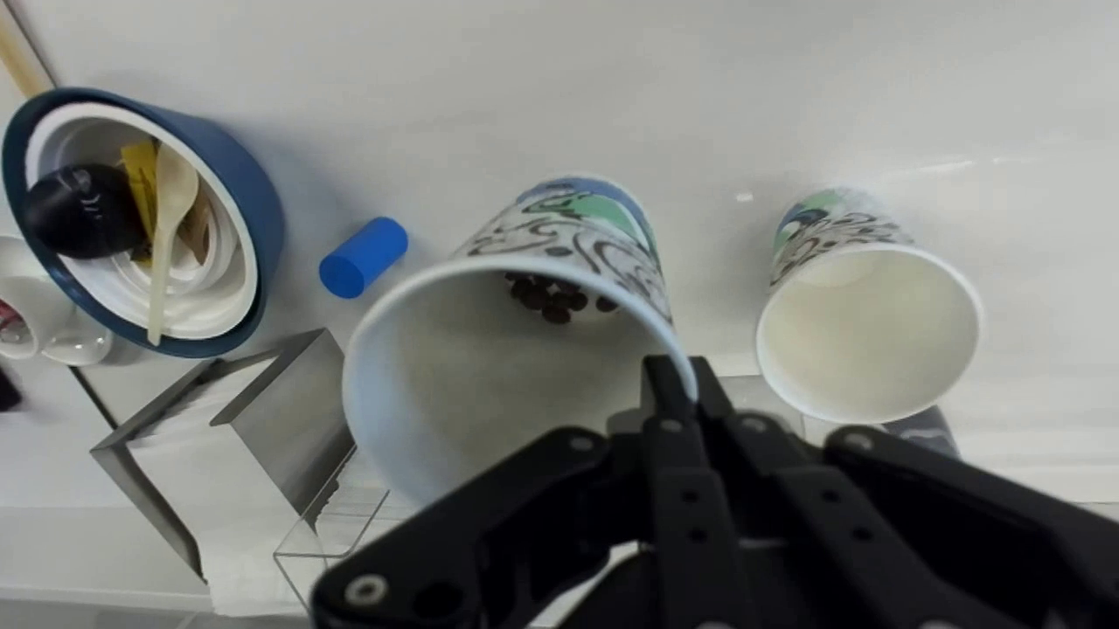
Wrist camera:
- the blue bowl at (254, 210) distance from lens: 39.0 centimeters
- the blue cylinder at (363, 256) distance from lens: 37.9 centimeters
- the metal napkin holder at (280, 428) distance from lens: 43.5 centimeters
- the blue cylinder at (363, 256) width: 2.8 centimeters
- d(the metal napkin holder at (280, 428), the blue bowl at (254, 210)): 14.8 centimeters
